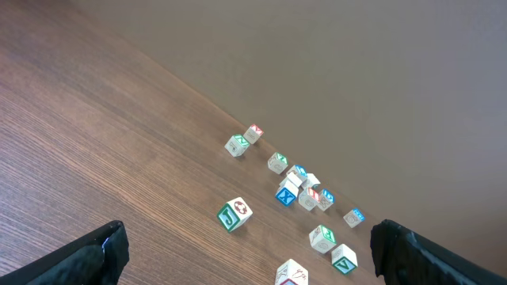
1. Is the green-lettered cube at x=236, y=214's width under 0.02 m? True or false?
false
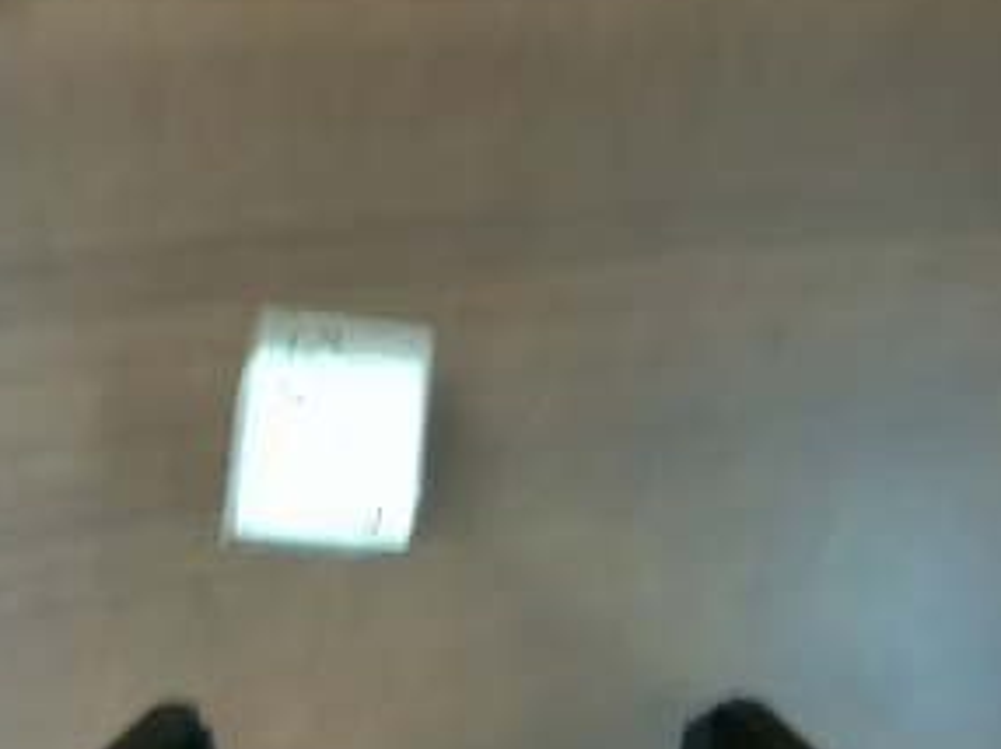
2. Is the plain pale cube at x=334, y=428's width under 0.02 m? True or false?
false
